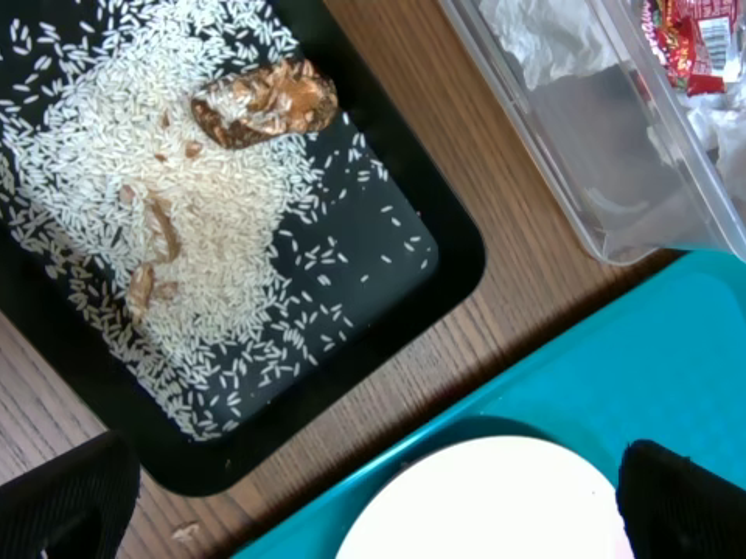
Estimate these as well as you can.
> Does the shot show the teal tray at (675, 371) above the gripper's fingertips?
yes
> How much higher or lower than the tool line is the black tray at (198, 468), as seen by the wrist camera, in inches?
down 4.5 inches
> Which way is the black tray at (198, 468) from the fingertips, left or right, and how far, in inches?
left 3.4 inches
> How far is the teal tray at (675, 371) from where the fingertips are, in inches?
about 11.4 inches
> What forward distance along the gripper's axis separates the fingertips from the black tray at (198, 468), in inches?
about 4.1 inches
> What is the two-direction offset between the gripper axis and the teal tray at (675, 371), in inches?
right 7.3 inches; down 4.7 inches
